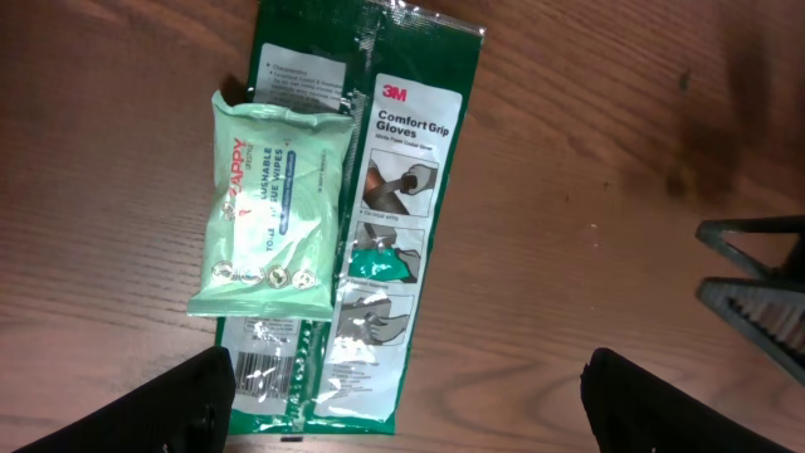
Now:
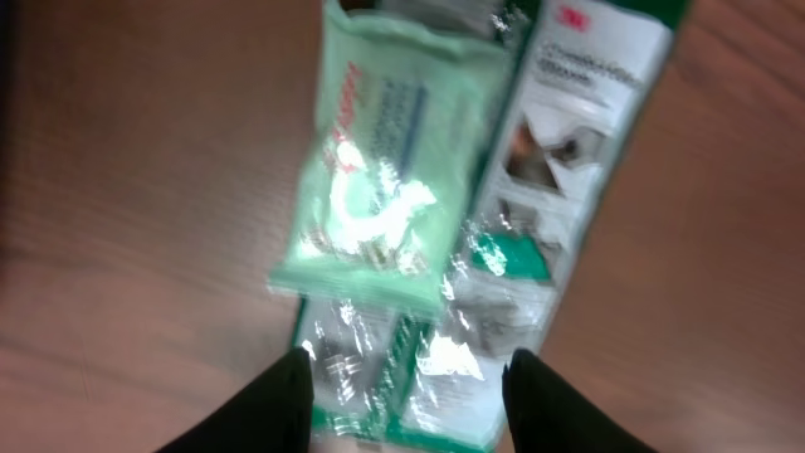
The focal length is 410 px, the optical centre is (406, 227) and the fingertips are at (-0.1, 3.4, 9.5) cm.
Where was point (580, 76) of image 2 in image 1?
[407, 130]
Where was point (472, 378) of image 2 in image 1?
[367, 363]
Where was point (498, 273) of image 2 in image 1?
[372, 278]
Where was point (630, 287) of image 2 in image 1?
[474, 274]
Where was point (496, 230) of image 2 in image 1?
[365, 246]
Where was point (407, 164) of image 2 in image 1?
[288, 205]
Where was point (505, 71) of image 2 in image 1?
[353, 132]
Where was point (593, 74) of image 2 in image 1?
[415, 128]
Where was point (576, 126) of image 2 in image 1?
[411, 164]
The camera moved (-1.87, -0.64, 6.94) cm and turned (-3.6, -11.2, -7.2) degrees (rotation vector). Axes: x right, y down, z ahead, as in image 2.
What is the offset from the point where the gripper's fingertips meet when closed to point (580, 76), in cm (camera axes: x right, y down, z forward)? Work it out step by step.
Match in image 1: (407, 130)
Lens distortion: small
Without the rotation = (407, 130) rotated by (3.6, 11.2, 7.2) degrees = (503, 106)
Disparity in x = 503 - 580 = -77 px
Pixels from centre = 503 - 406 = 97 px
Depth = (focal length * move right - pixels from centre * move ahead) / disparity = (410 * (-1.87) - 97 * 6.94) / (-77) = (-766.7 - 673.18) / (-77) = -1439.88 / (-77) = 18.7 cm
Right of the camera = (x - centre x) * depth / focal length = (580 - 406) * 18.7 / 410 = 7.9 cm
Down from the camera = (y - centre y) * depth / focal length = (76 - 227) * 18.7 / 410 = -6.9 cm
From the fingertips = (right, down, depth) - fingertips = (7.9, -6.9, 18.7) - (-0.1, 3.4, 9.5) = (8.0, -10.3, 9.2) cm
Between the fingers? no
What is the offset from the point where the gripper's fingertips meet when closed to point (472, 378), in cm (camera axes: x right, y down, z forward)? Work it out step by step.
Match in image 1: (367, 363)
Lens distortion: small
Without the rotation = (367, 363) rotated by (3.6, 11.2, 7.2) degrees = (432, 334)
Disparity in y = 334 - 378 = -44 px
Pixels from centre = 334 - 227 = 107 px
Depth = (focal length * move down - pixels from centre * move ahead) / disparity = (410 * (-0.64) - 107 * 6.94) / (-44) = (-262.4 - 742.58) / (-44) = -1004.98 / (-44) = 22.8 cm
Right of the camera = (x - centre x) * depth / focal length = (472 - 406) * 22.8 / 410 = 3.7 cm
Down from the camera = (y - centre y) * depth / focal length = (378 - 227) * 22.8 / 410 = 8.4 cm
From the fingertips = (right, down, depth) - fingertips = (3.7, 8.4, 22.8) - (-0.1, 3.4, 9.5) = (3.8, 5.0, 13.3) cm
Between the fingers? no
